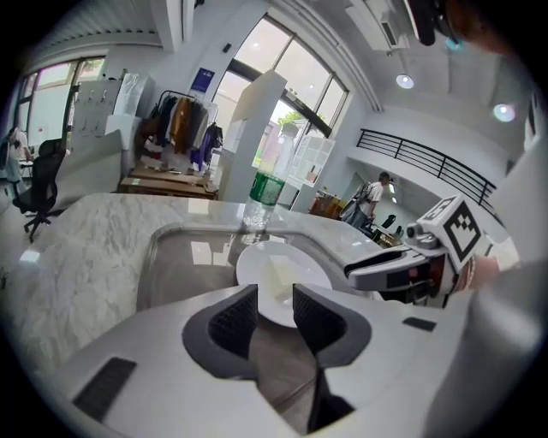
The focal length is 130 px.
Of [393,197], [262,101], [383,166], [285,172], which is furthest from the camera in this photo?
[393,197]

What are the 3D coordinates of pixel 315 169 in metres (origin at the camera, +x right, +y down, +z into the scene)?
(0.906, -1.119, 2.757)

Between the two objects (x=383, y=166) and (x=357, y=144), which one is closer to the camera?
(x=383, y=166)

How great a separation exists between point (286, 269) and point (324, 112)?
473.9 centimetres

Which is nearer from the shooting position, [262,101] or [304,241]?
[304,241]

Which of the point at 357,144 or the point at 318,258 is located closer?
the point at 318,258

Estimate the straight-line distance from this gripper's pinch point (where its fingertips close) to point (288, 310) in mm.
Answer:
75

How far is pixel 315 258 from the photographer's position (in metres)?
0.280

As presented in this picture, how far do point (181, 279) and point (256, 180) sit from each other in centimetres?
21.4

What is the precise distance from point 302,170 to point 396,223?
579.6 centimetres

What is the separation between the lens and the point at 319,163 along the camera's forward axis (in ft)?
8.765

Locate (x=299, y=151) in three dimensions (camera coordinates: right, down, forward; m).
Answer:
(0.610, -1.740, 3.088)

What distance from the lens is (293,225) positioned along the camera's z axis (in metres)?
0.397

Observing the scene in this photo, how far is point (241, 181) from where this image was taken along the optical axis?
60.75 inches

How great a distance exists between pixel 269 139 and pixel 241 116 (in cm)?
212.3

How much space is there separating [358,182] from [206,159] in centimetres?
612.2

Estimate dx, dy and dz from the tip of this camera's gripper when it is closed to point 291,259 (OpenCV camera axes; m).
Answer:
(0.023, 0.026, 0.131)

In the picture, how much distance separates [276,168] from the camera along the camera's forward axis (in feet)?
0.778

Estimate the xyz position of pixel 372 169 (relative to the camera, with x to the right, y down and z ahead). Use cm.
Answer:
(391.2, -198.0, 428.2)

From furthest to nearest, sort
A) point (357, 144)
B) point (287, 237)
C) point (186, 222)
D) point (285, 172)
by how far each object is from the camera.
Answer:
point (357, 144) → point (287, 237) → point (285, 172) → point (186, 222)

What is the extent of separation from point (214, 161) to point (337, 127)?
3807 mm

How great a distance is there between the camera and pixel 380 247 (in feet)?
2.109

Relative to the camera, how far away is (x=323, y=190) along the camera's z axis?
4270 millimetres

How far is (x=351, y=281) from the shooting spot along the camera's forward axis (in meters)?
0.144

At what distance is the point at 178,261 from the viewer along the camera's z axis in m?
0.141

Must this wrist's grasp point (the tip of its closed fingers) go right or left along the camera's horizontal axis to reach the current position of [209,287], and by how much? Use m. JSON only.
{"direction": "left", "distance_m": 0.087}

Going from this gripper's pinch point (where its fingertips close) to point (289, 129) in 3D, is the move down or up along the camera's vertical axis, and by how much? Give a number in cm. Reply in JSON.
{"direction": "up", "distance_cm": 22.7}
